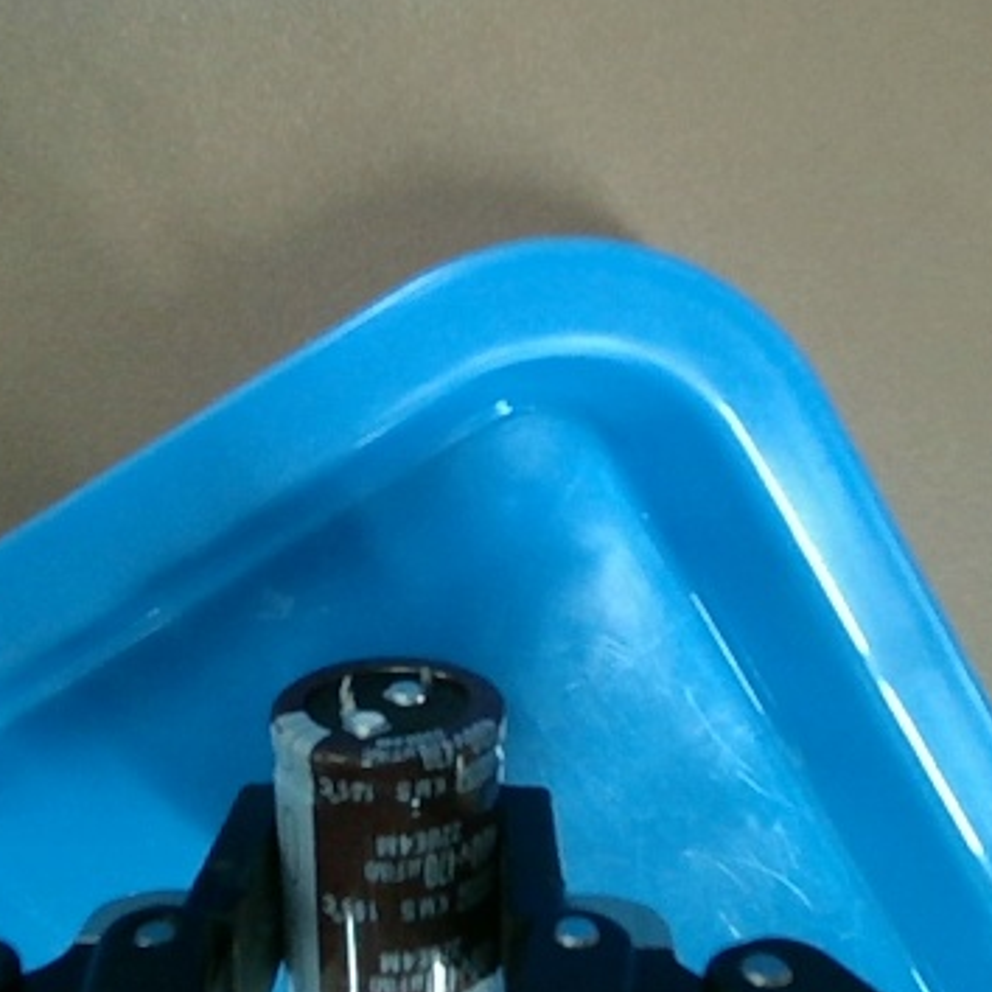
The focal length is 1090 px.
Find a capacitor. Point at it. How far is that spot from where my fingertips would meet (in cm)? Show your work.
Where the fingertips would meet: at (392, 887), depth ≈ 16.4 cm
Capacitor: at (382, 870), depth ≈ 13.1 cm
Forward = object depth - fingertip depth = 13.1 - 16.4 = -3.3 cm
Right of the fingertips ≈ 0.1 cm
Down from the fingertips ≈ -1.5 cm
Distance = √(forward² + right² + down²) = √((-3.3)² + 0.1² + (-1.5)²) = 3.6 cm
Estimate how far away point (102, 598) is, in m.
0.127
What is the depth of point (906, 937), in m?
0.176
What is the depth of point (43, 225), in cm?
14.9
